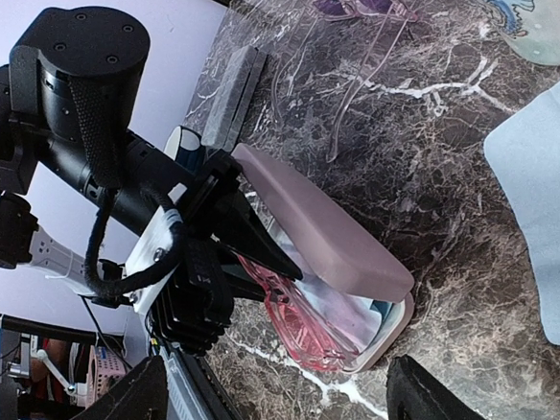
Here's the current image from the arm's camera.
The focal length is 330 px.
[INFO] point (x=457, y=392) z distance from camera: 5.6 in
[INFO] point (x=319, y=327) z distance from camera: 8.6 in
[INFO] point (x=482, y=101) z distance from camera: 6.7 in
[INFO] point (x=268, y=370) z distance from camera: 11.0 in
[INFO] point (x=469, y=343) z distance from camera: 5.8 in
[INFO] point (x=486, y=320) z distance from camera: 5.6 in
